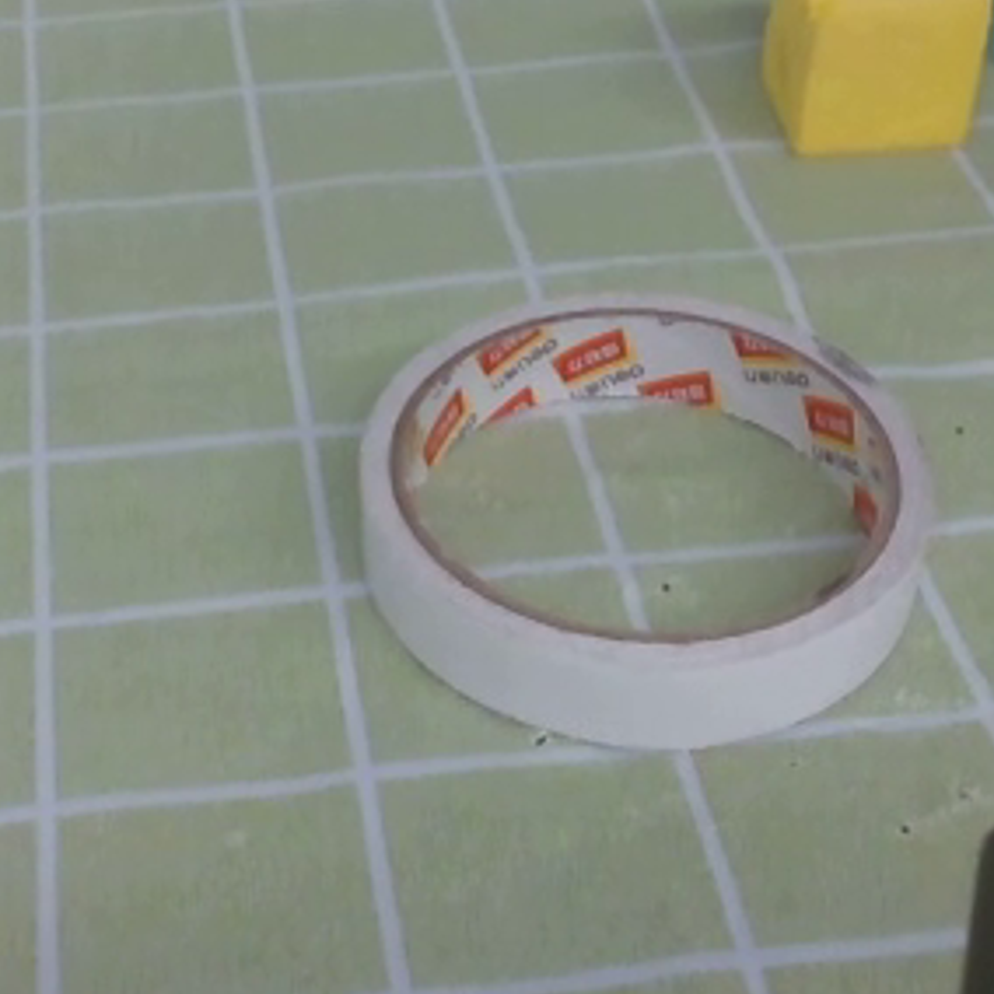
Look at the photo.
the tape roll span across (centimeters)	9
